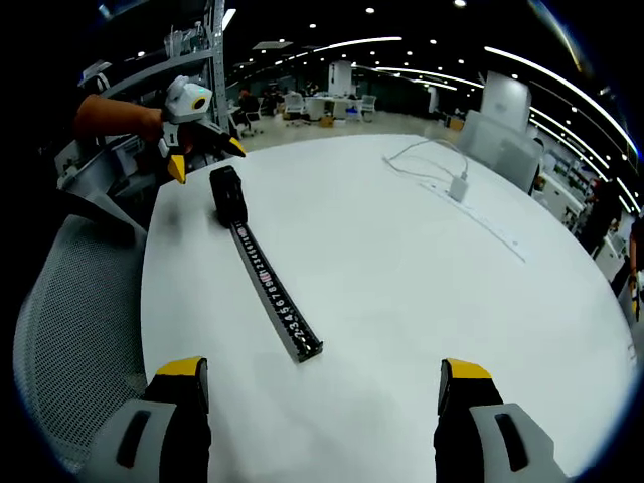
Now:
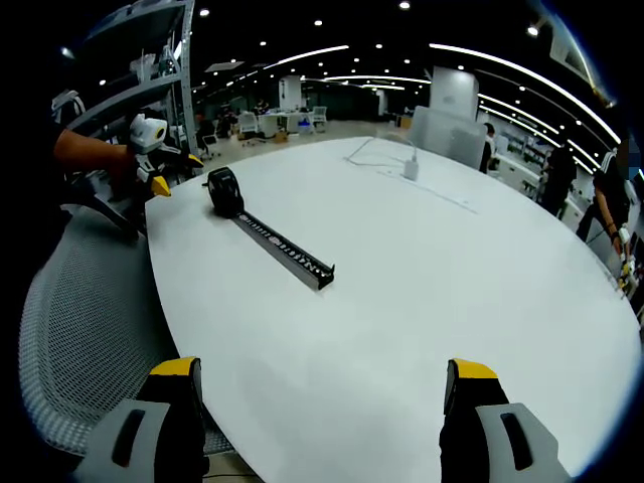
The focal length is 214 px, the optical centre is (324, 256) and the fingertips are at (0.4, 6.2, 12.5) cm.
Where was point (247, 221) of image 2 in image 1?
[243, 239]
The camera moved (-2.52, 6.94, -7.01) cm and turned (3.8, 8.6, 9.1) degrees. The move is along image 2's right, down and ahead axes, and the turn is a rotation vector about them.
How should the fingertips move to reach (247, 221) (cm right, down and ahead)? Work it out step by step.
Match in image 1: (243, 239)
Lens distortion: small
With the camera's turn undone = (243, 239) rotated by (-3.8, -8.6, -9.1) degrees = (203, 269)
Parallax in y = 269 - 221 = 48 px
Pixels from centre = 269 - 256 = 13 px
Depth = (focal length × move down - pixels from centre × move ahead) / parallax = (214 × 6.94 - 13 × (-7.01)) / 48 = (1485.16 - (-91.13)) / 48 = 1576.29 / 48 = 32.8 cm
Right of the camera ≈ -12.6 cm
Down from the camera ≈ -5.7 cm
From the fingertips = (right, down, depth) - fingertips = (-12.6, -5.7, 32.8) - (0.4, 6.2, 12.5) = (-13.0, -11.9, 20.3) cm
Between the fingers? no
